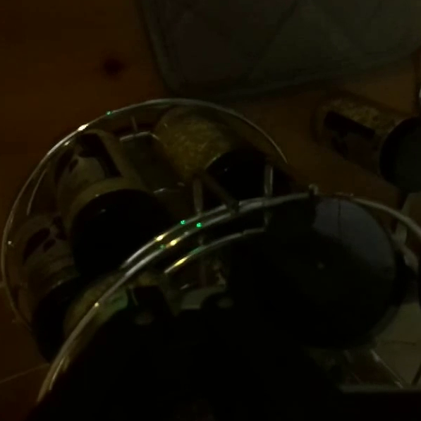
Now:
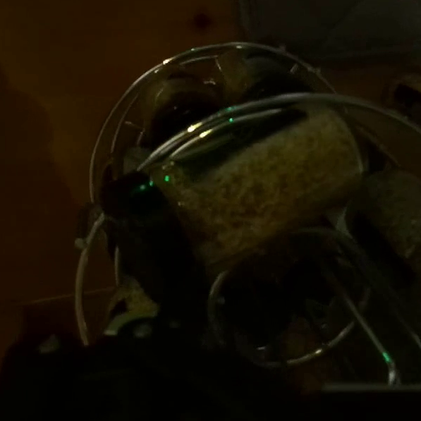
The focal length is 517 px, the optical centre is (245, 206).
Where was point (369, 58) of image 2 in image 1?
[295, 87]
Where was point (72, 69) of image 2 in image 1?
out of view
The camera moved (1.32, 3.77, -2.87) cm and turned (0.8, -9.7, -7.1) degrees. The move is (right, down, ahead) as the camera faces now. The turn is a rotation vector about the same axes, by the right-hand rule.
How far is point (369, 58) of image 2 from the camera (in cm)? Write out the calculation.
Match in image 1: (295, 87)
Lens distortion: small
Without the rotation = (295, 87) rotated by (-0.8, 9.7, 7.1) degrees = (400, 104)
Disparity in y = 104 - 58 = 46 px
Pixels from centre = 104 - 206 = -102 px
Depth = (focal length · move down - pixels from centre · move ahead) / disparity = (517 · 3.77 - (-102) · (-2.87)) / 46 = (1949.09 - 292.74) / 46 = 1656.35 / 46 = 36.0 cm
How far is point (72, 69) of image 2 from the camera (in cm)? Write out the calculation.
Match in image 1: out of view, so can't triangulate
Depth ≈ 32.5 cm
